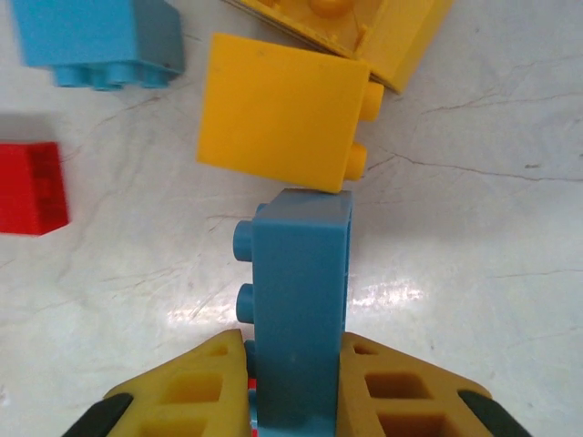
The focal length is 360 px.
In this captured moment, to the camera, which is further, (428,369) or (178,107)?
(178,107)

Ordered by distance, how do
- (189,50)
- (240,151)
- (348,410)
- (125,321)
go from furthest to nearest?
(125,321)
(189,50)
(240,151)
(348,410)

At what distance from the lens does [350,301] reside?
0.13 metres

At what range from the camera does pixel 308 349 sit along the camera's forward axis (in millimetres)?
75

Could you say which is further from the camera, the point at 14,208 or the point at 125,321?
the point at 125,321

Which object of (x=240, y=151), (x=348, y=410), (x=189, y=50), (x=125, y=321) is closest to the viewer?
(x=348, y=410)

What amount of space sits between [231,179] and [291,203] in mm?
48

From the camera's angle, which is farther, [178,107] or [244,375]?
[178,107]

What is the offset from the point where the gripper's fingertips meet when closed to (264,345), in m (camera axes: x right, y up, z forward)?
(-0.006, 0.008, -0.017)

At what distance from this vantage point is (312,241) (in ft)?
0.23

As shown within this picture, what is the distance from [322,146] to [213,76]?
0.103ft

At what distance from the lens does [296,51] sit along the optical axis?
83 millimetres

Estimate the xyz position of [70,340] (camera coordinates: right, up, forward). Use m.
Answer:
(-0.094, -0.052, 0.153)

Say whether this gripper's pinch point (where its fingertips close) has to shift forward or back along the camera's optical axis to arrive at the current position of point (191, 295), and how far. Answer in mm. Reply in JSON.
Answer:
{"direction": "forward", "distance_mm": 47}

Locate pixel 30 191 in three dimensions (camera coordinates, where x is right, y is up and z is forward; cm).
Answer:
(-8.6, 0.9, 11.9)

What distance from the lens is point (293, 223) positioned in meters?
0.07

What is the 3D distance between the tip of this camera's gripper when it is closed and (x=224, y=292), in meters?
0.05

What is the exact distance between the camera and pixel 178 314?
14.3 cm

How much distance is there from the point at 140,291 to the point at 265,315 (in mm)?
88

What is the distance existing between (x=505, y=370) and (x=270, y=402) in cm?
10.3

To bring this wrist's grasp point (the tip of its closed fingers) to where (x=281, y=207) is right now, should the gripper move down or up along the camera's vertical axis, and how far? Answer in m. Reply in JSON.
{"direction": "up", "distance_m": 0.038}

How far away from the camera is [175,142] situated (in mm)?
124

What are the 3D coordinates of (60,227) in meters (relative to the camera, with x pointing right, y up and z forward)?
(-0.085, -0.003, 0.133)

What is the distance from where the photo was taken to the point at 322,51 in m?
0.11

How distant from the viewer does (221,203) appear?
12.8cm

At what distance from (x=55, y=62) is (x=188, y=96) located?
0.04 metres

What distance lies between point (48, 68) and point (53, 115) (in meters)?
0.04
